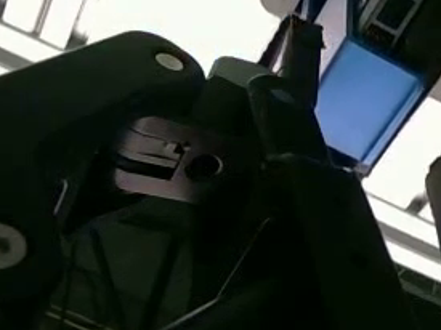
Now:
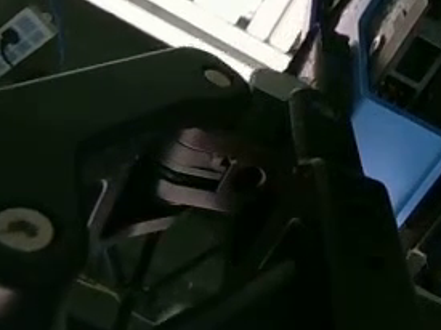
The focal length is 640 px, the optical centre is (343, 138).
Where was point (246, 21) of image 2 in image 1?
hidden
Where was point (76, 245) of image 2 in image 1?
on the gripper
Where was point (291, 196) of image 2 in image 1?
on the gripper
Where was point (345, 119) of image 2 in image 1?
moved
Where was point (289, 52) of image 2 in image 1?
hidden
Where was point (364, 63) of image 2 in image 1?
moved
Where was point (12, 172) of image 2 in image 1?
on the gripper
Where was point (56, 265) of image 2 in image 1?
on the gripper
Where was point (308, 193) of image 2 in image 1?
on the gripper
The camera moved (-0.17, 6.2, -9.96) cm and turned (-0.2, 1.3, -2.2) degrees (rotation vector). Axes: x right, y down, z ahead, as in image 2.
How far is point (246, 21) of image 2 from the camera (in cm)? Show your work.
Match in image 1: hidden, so can't triangulate
Estimated depth: about 42.9 cm
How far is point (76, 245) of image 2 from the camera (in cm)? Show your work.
Match in image 1: it moves with the camera, so can't triangulate
Estimated depth: about 6.6 cm
